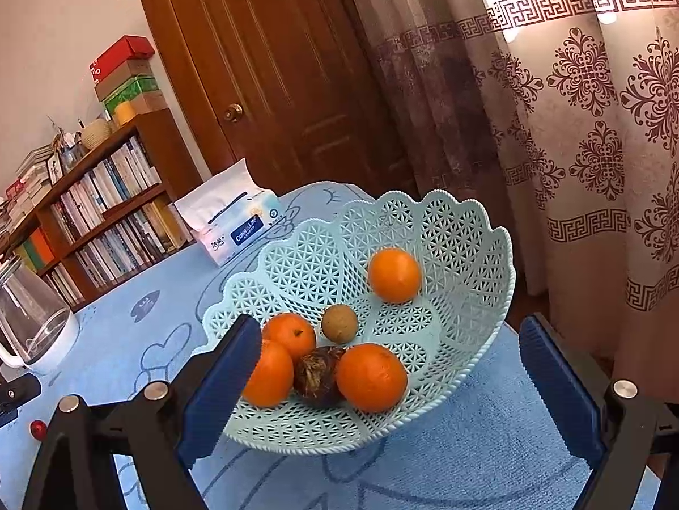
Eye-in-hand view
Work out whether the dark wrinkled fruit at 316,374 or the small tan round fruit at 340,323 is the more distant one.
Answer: the small tan round fruit
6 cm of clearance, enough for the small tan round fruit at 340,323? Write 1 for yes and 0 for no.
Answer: 1
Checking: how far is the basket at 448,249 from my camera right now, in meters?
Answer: 0.25 m
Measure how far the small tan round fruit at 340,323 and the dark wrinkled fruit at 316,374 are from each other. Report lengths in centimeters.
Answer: 4 cm
